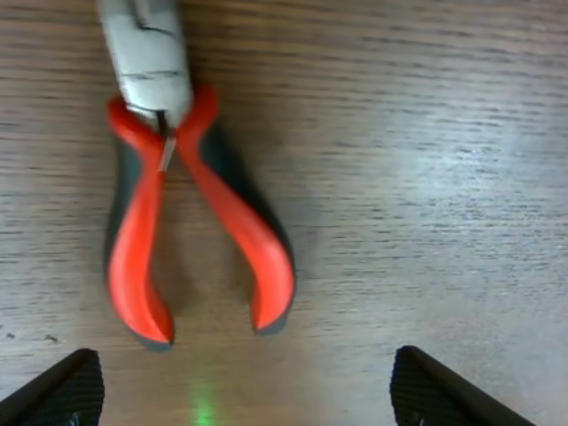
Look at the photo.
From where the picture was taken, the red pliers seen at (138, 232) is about 9.6 centimeters away.
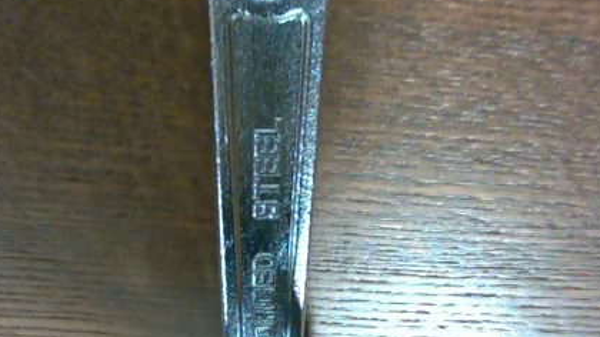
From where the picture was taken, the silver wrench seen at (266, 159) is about 7.9 centimeters away.
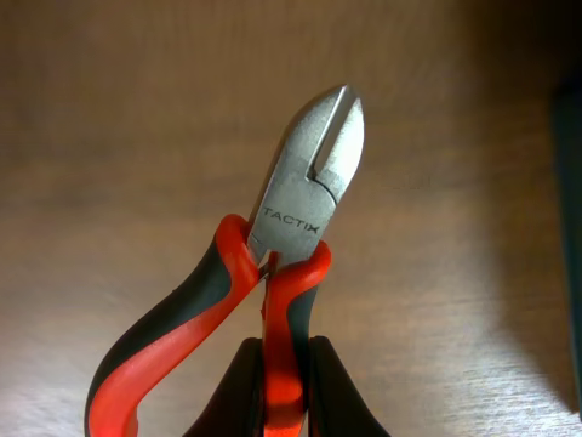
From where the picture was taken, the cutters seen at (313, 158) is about 7.4 centimeters away.
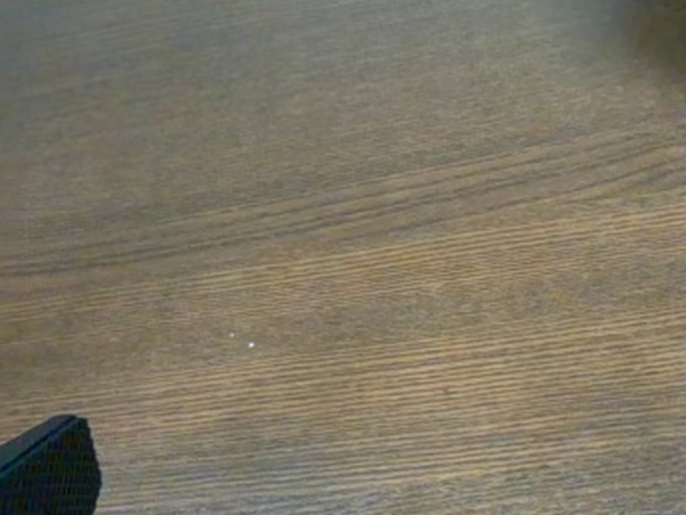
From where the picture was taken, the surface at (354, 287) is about 25.8 centimeters away.
